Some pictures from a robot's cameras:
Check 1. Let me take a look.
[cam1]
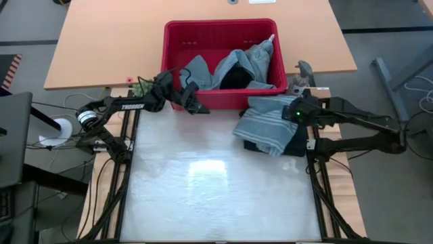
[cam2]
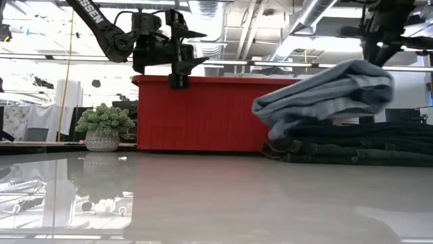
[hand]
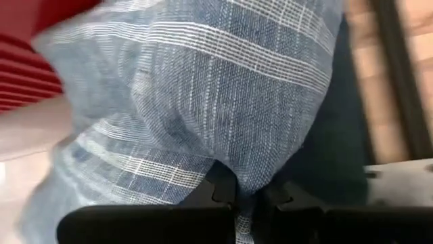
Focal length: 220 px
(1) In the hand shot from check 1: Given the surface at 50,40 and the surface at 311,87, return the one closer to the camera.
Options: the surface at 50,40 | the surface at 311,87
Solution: the surface at 311,87
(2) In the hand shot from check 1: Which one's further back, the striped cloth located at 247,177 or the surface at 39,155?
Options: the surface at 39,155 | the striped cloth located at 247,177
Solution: the surface at 39,155
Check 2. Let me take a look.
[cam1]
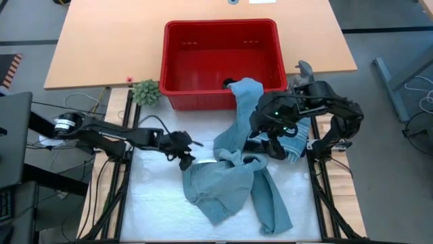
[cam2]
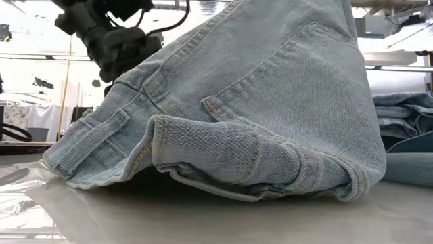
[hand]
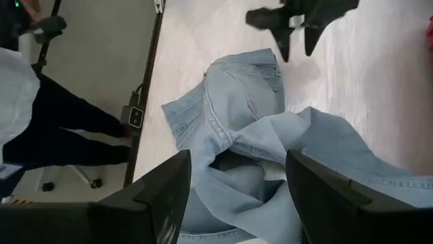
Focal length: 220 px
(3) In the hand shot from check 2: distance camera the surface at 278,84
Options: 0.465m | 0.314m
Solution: 0.465m
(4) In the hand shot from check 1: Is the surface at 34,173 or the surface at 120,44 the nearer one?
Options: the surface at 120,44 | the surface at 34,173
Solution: the surface at 120,44
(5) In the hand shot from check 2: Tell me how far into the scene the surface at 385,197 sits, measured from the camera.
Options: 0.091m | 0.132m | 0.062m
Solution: 0.062m
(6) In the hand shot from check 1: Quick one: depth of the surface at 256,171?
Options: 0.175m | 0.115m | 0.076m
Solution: 0.076m
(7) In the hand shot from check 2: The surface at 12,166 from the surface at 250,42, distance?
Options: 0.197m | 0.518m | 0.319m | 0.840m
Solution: 0.840m
